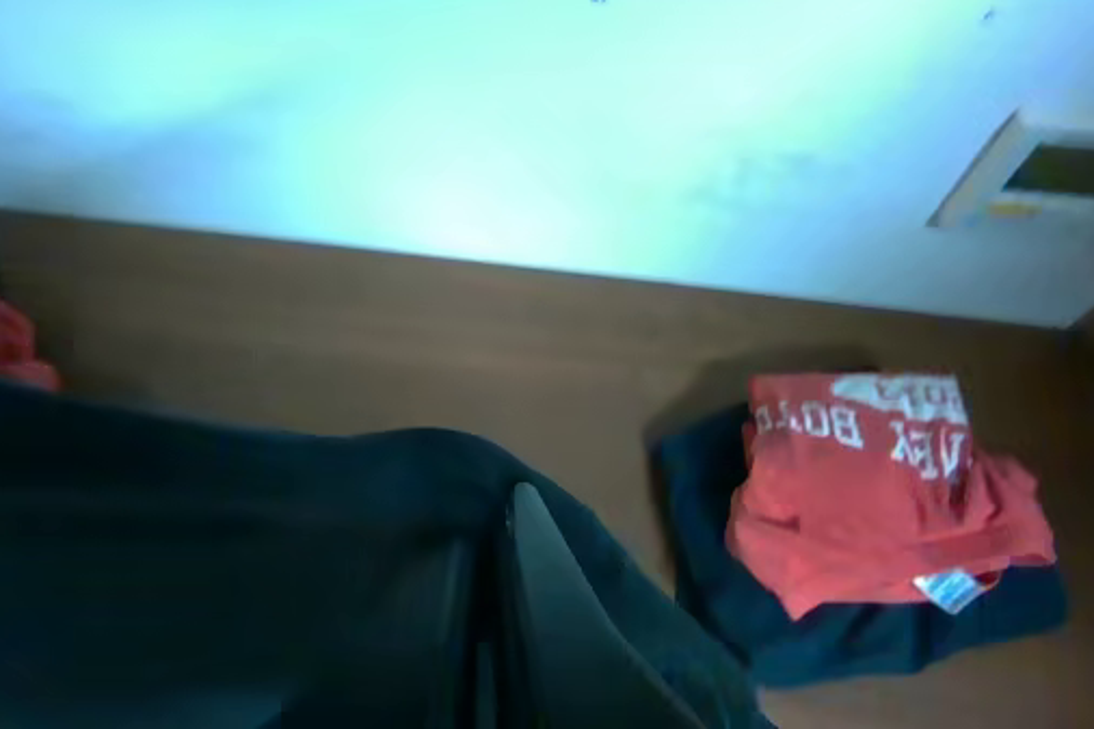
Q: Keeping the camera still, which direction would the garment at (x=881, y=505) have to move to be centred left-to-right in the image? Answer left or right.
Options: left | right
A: left
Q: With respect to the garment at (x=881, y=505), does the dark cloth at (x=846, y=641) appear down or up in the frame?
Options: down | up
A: down
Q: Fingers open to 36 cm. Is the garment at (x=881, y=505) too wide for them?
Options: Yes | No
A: No
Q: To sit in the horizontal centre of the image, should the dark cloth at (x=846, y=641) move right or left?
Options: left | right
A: left
